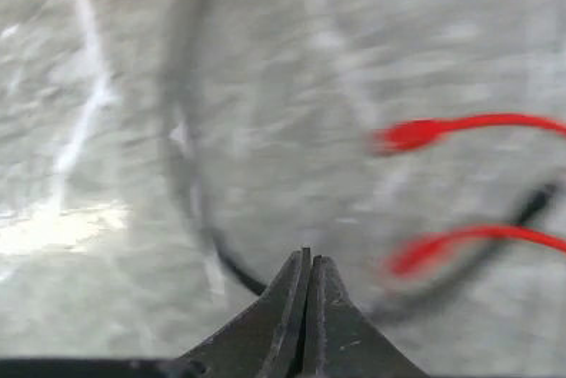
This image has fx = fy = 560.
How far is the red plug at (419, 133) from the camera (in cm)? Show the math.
Real span: about 3.9 cm
Endpoints: (377, 142), (445, 128)
Apparent span = sqrt((445 - 377)^2 + (142 - 128)^2) = 69 px
Distance = focal length * real span / apparent span = 560 * 3.9 / 69 = 31.7 cm
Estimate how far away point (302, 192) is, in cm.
27.7
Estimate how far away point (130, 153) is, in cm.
25.7
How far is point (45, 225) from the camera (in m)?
0.245
